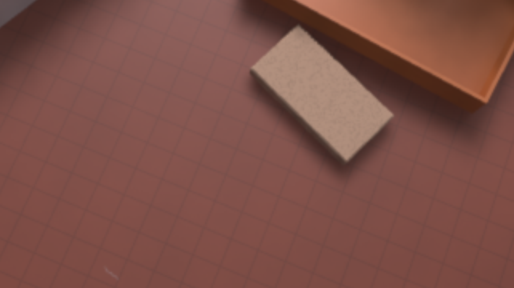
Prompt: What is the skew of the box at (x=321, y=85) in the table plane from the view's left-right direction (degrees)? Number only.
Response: 45

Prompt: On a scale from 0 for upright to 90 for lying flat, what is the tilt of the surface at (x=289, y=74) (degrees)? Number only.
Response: 90

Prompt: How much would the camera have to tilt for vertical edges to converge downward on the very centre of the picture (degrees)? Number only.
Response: 14

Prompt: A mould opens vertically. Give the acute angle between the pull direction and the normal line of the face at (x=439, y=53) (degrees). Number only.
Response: 0

